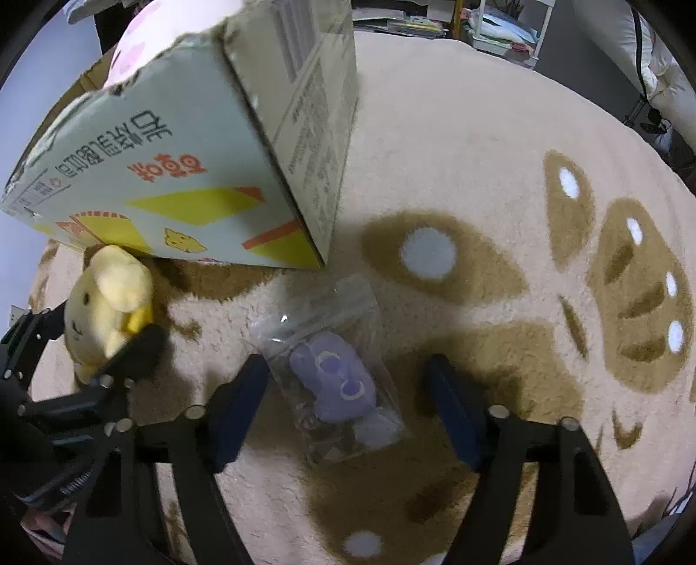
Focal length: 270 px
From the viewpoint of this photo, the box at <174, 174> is 54 millimetres away.
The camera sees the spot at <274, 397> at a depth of 116 millimetres.
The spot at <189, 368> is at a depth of 124 millimetres.
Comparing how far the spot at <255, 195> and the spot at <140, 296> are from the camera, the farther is the spot at <140, 296>.
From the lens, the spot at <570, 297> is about 112 millimetres away.
